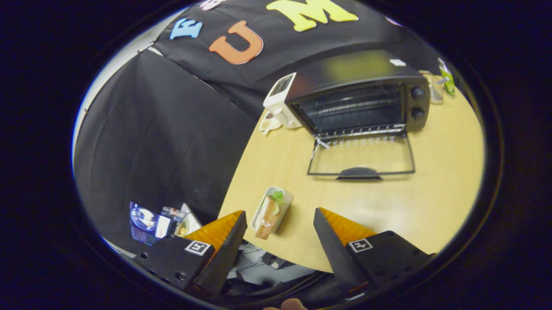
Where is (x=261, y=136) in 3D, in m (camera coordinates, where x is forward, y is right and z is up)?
(0.638, -0.081, 0.127)

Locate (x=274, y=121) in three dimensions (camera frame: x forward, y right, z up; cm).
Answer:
(60.3, -2.0, 19.8)

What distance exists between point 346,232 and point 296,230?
0.257 m

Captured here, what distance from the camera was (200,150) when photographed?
83.5cm

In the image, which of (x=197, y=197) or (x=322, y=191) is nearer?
(x=322, y=191)

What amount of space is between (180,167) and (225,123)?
0.465 metres

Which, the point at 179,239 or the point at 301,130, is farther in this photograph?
the point at 301,130

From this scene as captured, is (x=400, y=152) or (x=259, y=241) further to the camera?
(x=259, y=241)

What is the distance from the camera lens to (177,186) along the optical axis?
2.502 ft

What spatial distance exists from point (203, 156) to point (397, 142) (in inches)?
39.71

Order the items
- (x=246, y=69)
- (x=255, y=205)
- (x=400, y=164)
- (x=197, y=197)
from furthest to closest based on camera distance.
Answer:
1. (x=197, y=197)
2. (x=246, y=69)
3. (x=255, y=205)
4. (x=400, y=164)

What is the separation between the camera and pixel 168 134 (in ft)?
2.227

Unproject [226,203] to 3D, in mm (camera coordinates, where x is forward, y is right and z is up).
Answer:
(515, -212, -197)

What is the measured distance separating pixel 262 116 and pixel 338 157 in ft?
1.771

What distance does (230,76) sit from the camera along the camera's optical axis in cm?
66.4

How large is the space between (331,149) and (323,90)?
0.666 feet

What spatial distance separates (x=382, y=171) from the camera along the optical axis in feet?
0.872

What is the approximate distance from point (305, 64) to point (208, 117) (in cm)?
69.7

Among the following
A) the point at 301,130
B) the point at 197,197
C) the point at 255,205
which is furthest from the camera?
the point at 197,197

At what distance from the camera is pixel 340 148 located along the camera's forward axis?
37.1 cm

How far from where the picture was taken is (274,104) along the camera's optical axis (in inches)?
16.13

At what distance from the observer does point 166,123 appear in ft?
2.125

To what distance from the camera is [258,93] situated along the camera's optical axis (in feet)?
2.463
